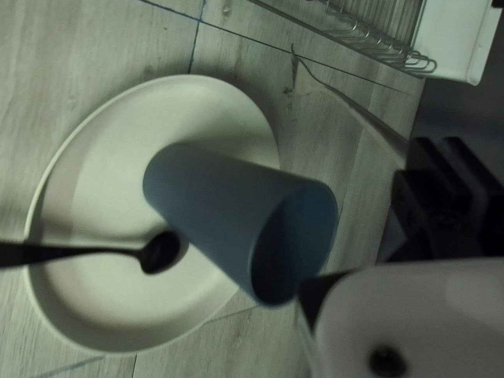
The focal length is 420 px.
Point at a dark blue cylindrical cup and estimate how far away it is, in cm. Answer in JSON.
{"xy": [251, 212], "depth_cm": 25.8}
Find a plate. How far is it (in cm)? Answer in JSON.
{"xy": [119, 309], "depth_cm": 37.0}
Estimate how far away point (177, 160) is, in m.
0.334
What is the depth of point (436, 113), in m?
0.737
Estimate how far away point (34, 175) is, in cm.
29.2
